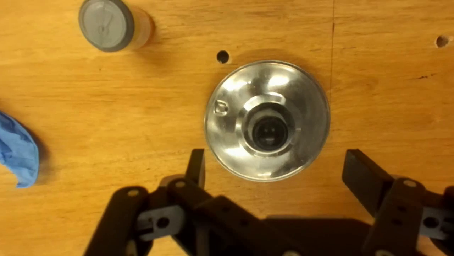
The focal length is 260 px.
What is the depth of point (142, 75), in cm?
19.3
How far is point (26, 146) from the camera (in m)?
0.201
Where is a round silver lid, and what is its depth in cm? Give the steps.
Position in the image: (267, 115)
Edge pixels: (204, 120), (329, 120)
Apparent size = 329 - 204 = 125 px
Real size: about 9.2 cm
Depth = focal length * real size / apparent size = 260 * 9.2 / 125 = 19.1 cm
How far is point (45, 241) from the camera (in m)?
0.237
